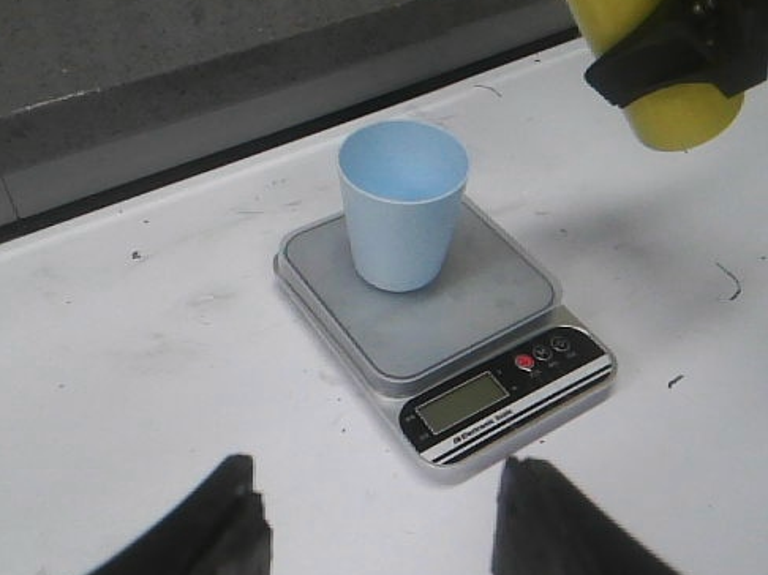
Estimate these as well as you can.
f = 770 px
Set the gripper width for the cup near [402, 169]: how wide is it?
0.064 meters

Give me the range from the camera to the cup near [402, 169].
0.464 meters

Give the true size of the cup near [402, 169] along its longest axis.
0.101 meters

